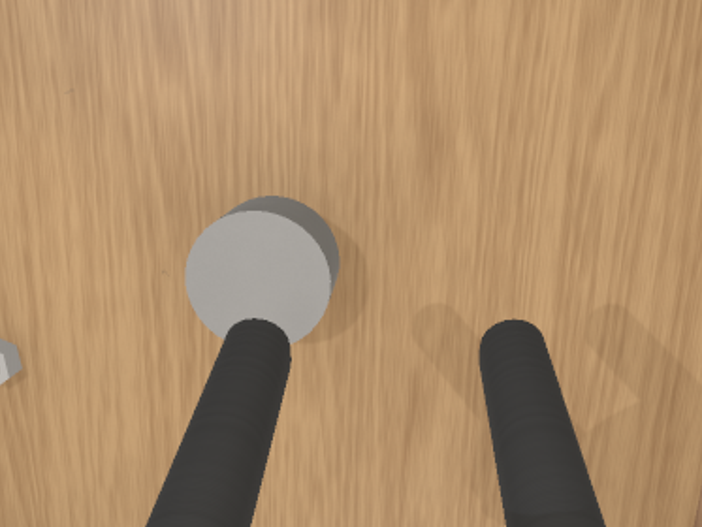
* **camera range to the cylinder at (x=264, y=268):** 21 centimeters.
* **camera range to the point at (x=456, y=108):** 22 centimeters.
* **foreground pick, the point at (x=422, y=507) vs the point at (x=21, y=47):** The point at (x=21, y=47).
